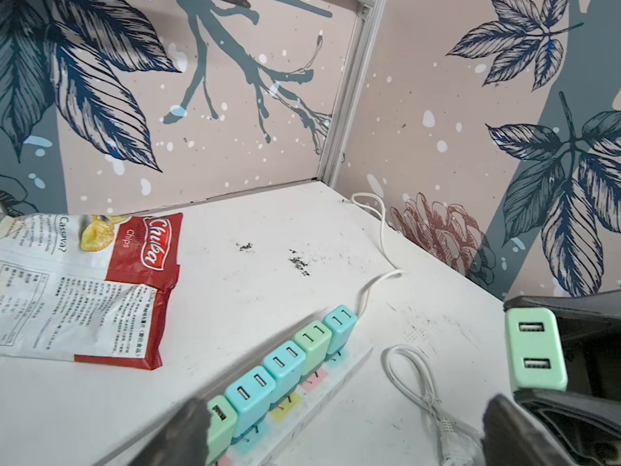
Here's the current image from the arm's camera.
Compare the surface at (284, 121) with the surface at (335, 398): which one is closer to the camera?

the surface at (335, 398)

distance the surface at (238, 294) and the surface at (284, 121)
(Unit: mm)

416 mm

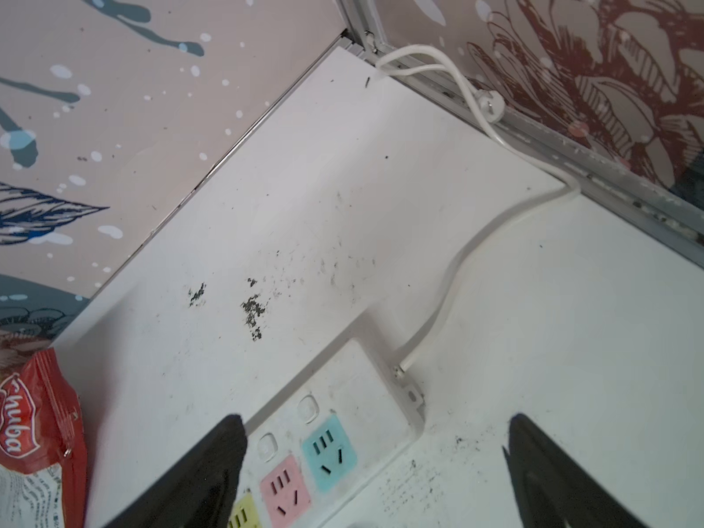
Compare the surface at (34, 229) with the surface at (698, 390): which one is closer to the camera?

the surface at (698, 390)

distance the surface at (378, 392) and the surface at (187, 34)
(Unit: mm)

428 mm

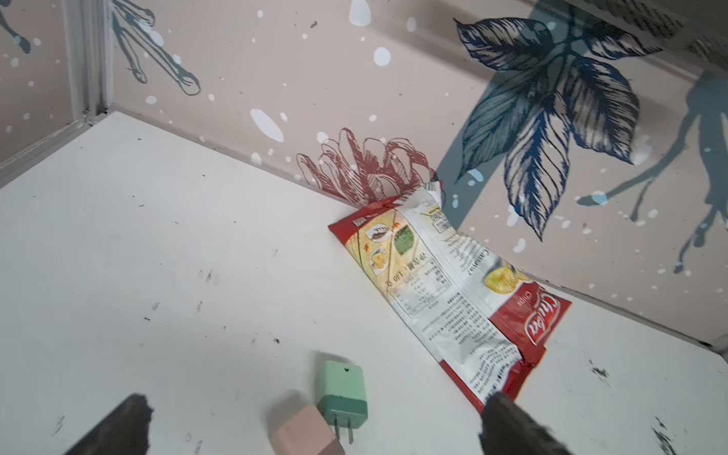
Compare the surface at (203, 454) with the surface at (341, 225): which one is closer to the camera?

the surface at (203, 454)

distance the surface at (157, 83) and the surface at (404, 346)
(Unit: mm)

502 mm

